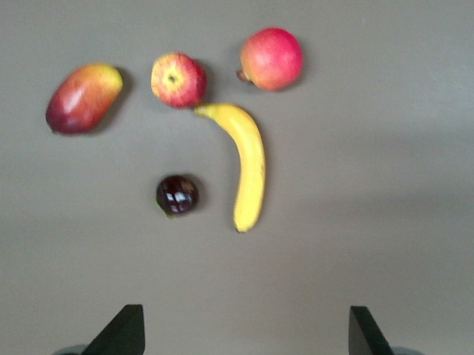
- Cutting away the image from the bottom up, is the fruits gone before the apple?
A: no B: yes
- B: yes
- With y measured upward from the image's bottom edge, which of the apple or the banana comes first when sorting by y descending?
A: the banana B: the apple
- B: the apple
